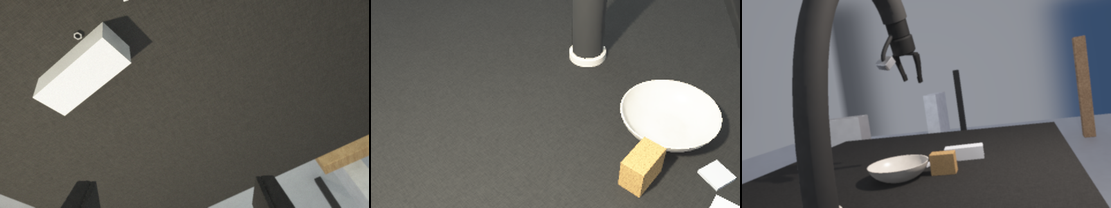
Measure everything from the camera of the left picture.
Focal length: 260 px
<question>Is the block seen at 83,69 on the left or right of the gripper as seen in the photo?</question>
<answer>It's left for the block seen at 83,69.</answer>
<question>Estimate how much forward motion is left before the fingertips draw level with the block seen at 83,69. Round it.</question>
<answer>About 0.25 meters along the axis.</answer>
